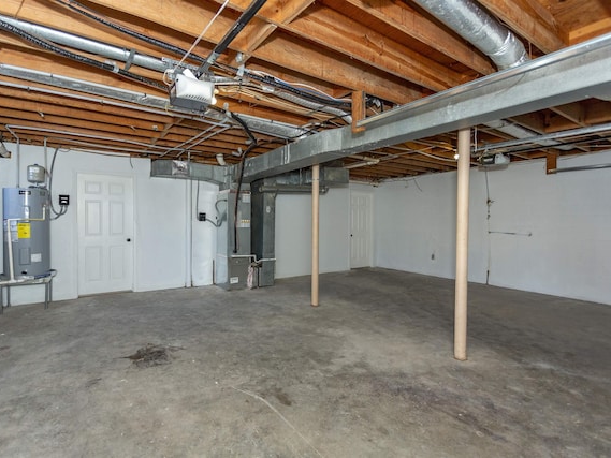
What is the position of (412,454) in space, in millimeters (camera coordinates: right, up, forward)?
(583, -1226, 1770)

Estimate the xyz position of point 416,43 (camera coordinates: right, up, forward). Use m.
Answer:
(0.77, 1.30, 2.28)

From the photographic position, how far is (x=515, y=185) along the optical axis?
6051 millimetres

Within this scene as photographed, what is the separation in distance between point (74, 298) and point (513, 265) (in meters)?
7.50

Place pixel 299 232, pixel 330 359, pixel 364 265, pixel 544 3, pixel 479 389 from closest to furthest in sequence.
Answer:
pixel 544 3 → pixel 479 389 → pixel 330 359 → pixel 299 232 → pixel 364 265

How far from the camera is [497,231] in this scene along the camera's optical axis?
6.30m

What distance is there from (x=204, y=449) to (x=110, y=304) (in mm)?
3689

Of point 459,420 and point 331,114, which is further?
point 331,114

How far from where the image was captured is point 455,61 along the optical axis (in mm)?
2536

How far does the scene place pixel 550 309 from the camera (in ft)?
15.3

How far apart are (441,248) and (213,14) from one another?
6648mm

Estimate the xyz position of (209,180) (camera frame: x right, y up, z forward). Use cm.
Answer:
(-176, 89, 595)

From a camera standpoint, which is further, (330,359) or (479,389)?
(330,359)

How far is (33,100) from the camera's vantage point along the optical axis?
3006 millimetres

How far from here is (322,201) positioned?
771 centimetres

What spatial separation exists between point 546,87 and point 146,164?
18.1 feet

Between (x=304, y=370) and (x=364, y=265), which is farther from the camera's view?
(x=364, y=265)

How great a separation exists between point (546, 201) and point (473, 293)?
80.8 inches

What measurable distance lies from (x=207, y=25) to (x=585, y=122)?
4.03m

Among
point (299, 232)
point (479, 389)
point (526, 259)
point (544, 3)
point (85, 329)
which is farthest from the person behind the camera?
point (299, 232)

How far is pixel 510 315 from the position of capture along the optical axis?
4.35m

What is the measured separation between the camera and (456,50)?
7.11 ft

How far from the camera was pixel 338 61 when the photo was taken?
2.51m
